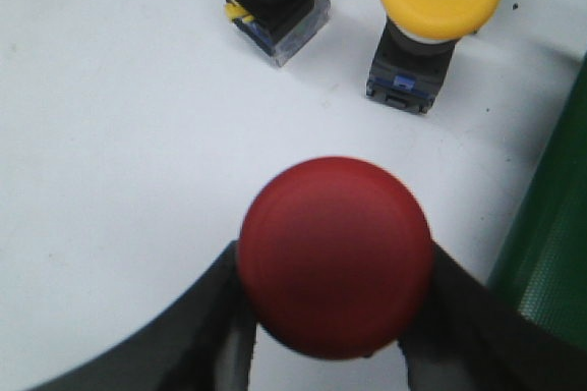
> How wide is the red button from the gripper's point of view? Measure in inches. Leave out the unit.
1.5
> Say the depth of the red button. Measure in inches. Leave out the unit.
3.9
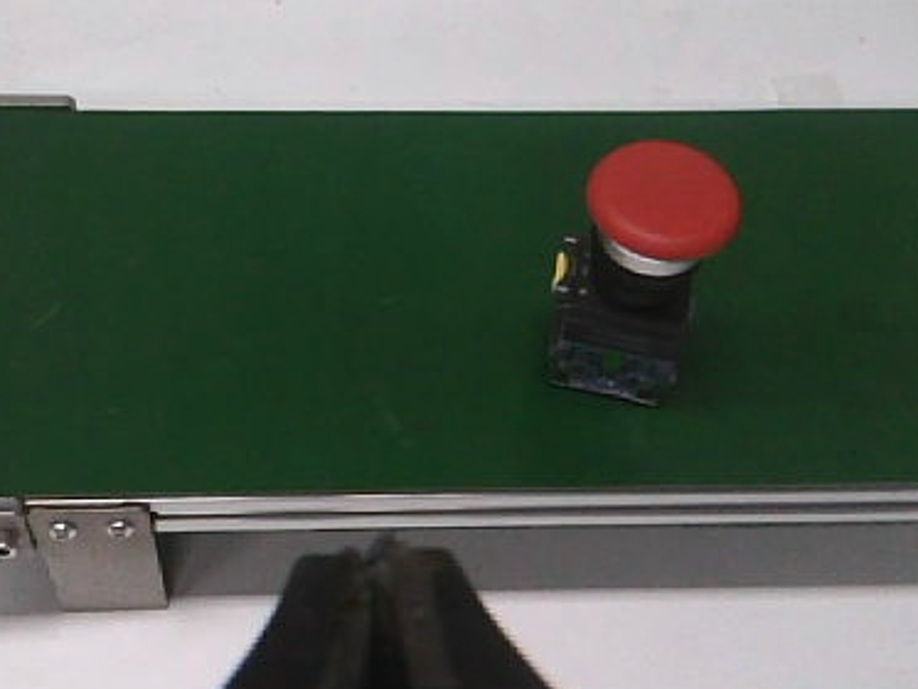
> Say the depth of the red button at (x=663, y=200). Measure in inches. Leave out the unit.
12.2
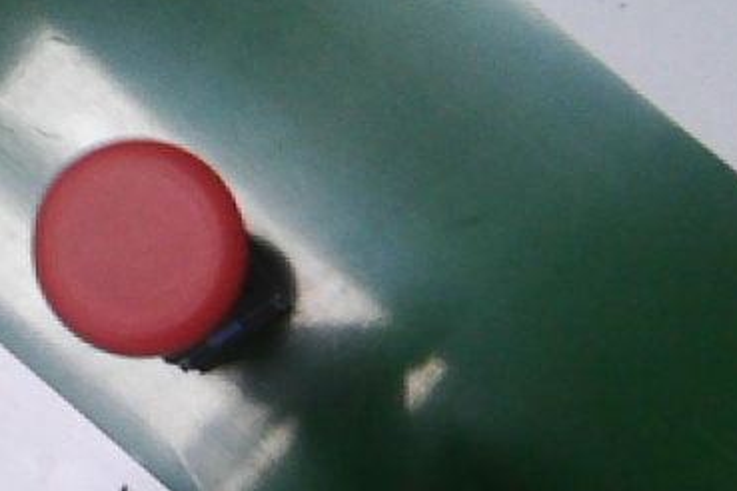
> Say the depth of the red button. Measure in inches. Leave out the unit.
5.5
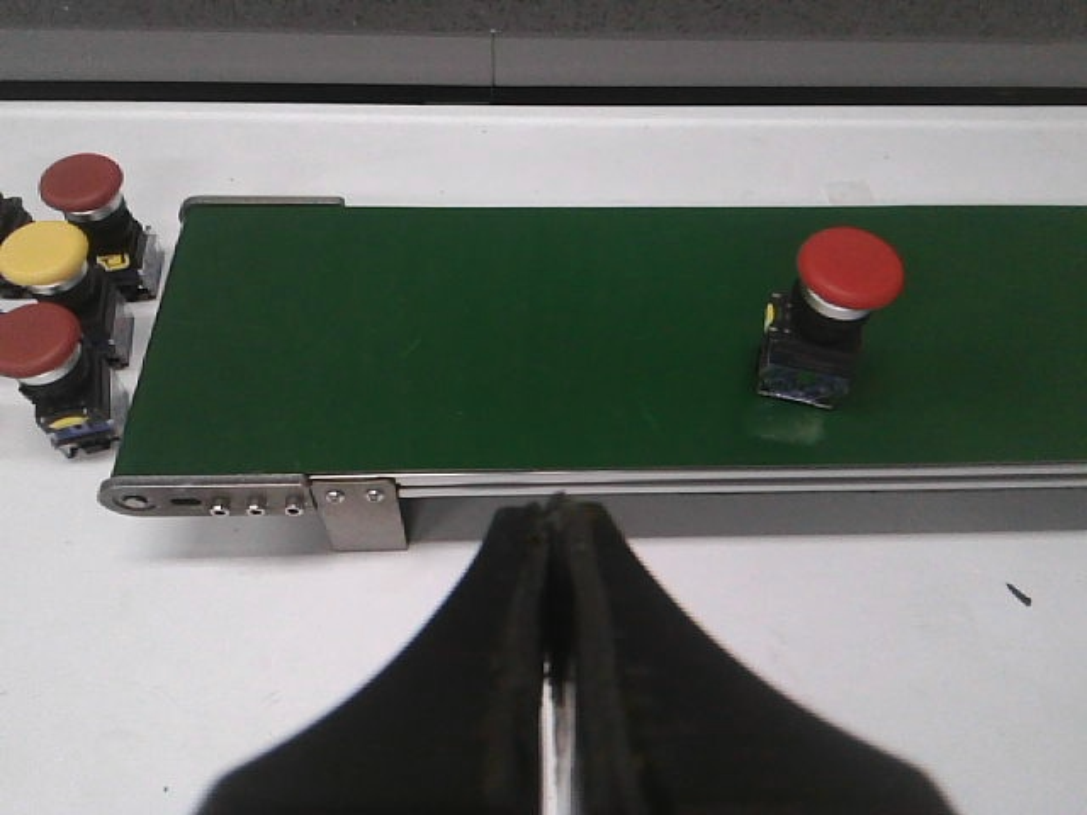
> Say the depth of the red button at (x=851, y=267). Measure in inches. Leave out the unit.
12.4
